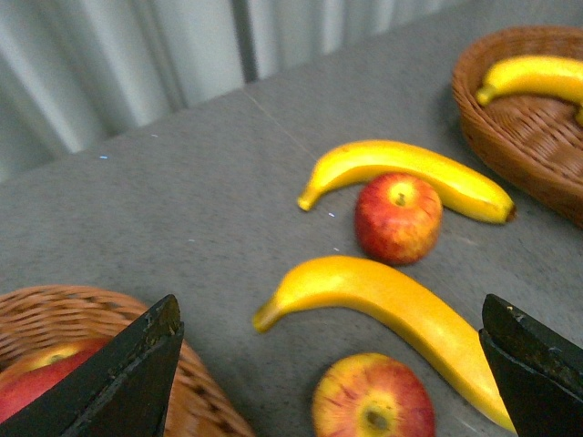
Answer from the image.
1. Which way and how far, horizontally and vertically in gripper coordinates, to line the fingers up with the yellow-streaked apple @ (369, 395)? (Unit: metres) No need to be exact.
right by 0.03 metres, down by 0.11 metres
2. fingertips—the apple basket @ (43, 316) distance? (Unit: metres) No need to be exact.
0.22 metres
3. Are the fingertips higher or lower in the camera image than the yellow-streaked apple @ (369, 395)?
higher
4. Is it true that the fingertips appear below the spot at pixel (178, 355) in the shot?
no
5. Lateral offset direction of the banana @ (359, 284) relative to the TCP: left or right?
right
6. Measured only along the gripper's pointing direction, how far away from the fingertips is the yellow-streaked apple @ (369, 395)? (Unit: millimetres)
44 millimetres
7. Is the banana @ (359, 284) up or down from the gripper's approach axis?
down
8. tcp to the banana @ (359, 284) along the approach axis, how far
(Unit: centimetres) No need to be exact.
13 centimetres
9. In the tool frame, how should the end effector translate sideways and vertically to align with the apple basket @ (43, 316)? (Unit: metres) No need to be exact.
left by 0.17 metres, down by 0.10 metres
